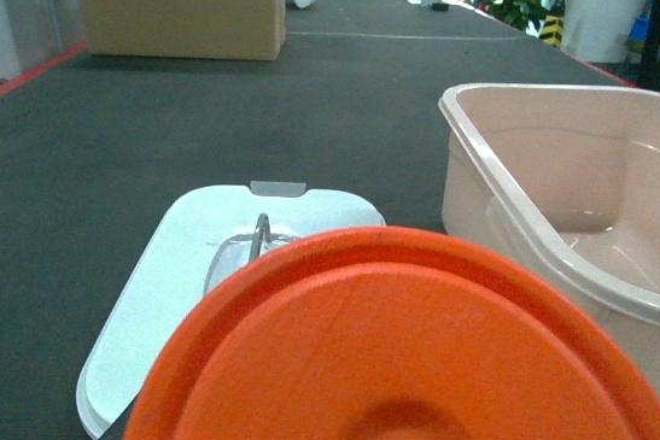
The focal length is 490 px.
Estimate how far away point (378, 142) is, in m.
0.743
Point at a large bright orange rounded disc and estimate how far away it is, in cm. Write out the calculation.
Location: (401, 379)
Edges: (156, 360), (629, 360)
Size in pixels = 629 - 156 = 473 px
Real size: about 6.9 cm
Depth = focal length * real size / size in pixels = 490 * 6.9 / 473 = 7.1 cm
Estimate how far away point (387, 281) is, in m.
0.074
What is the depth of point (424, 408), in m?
0.072
